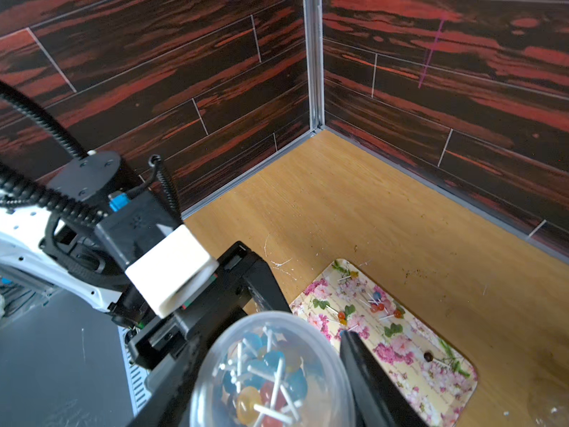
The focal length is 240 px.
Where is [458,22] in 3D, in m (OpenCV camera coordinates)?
(0.315, -0.325, 0.456)

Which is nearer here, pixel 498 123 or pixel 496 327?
pixel 496 327

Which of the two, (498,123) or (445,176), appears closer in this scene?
(498,123)

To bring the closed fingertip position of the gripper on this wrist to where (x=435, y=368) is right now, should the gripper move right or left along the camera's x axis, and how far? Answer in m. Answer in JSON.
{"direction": "right", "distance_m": 0.262}

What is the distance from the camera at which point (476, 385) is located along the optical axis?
40.6 centimetres

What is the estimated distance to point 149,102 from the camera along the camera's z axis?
572mm

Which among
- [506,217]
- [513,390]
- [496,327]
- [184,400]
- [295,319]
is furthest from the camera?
[506,217]

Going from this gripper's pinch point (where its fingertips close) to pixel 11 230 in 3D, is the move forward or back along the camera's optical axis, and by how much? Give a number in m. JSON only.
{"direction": "forward", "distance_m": 0.149}

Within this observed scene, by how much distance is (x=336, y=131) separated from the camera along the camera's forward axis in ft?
2.922

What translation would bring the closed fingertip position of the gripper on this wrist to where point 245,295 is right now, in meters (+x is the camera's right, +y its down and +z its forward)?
(-0.024, 0.008, 0.083)

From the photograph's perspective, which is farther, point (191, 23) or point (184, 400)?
point (191, 23)

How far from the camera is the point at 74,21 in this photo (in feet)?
1.387

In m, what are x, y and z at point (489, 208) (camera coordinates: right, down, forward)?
(0.480, -0.012, 0.598)

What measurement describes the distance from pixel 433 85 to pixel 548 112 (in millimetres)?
195

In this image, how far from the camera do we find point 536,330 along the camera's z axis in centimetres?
44.6

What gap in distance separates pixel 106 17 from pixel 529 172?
0.880m

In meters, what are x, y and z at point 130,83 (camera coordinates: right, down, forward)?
(-0.360, -0.283, 0.528)

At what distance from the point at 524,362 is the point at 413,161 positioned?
0.460m

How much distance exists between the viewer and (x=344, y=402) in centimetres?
7.1

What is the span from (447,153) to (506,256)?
24.1cm

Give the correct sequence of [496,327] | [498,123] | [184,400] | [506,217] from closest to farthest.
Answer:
[184,400] < [496,327] < [498,123] < [506,217]

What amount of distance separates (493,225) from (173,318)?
2.260 feet

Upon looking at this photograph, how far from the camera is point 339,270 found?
55.8 centimetres

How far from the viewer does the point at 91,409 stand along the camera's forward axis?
45.4cm

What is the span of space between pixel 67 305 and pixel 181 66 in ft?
2.163

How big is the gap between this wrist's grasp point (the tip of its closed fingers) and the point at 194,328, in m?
0.077

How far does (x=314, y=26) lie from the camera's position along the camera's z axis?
2.342 feet
